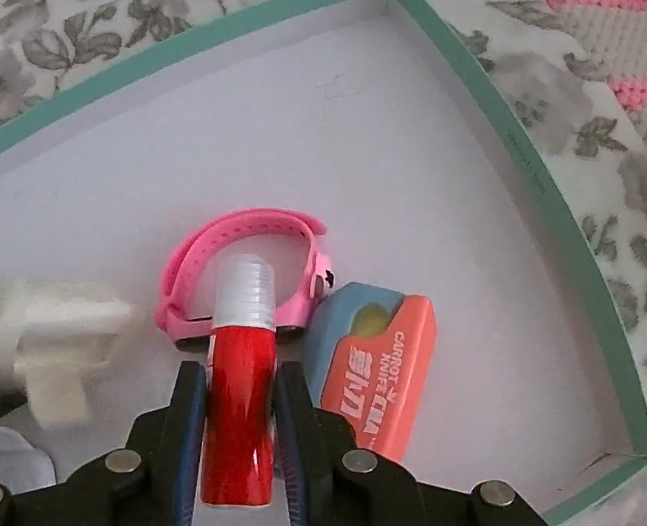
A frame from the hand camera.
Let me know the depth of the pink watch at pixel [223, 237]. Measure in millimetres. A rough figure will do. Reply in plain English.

Maybe 165mm.

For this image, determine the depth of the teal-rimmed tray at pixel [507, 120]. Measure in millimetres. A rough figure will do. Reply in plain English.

154mm, roughly.

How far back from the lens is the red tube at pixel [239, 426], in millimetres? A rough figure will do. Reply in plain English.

Its depth is about 106mm.

